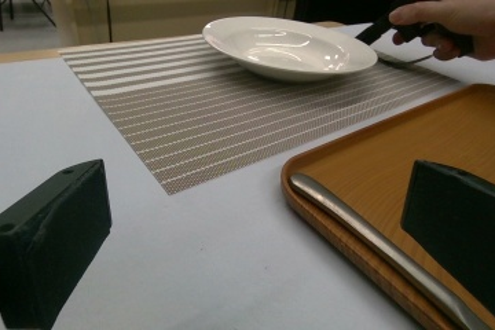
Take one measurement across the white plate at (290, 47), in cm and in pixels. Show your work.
Actual size ≈ 19.6 cm
Edge pixels: (203, 36), (372, 64)
Size in the image = √((372 - 203)² + (64 - 36)²) = 171 px
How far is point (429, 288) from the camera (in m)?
0.145
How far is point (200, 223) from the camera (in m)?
0.177
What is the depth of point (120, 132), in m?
0.243
